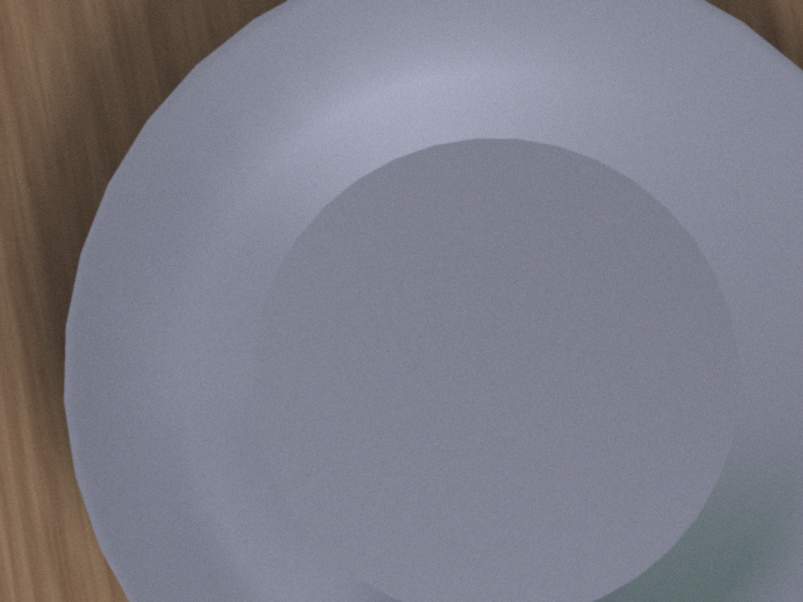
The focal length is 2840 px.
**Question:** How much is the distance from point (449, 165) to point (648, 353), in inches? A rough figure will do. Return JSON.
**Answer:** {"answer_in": 3}

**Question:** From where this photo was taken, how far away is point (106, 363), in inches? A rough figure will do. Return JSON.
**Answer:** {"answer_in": 30}

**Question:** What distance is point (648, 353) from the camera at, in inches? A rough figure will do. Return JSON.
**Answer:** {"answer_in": 31}

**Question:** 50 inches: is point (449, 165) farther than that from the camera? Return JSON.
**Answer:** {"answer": false}

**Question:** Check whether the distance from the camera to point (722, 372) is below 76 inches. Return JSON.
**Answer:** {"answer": true}

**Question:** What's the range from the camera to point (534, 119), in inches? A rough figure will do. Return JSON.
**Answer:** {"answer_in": 31}

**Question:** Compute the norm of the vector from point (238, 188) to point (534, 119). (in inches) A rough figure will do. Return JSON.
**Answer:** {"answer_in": 3}

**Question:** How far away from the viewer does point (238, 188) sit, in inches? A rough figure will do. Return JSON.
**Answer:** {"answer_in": 31}

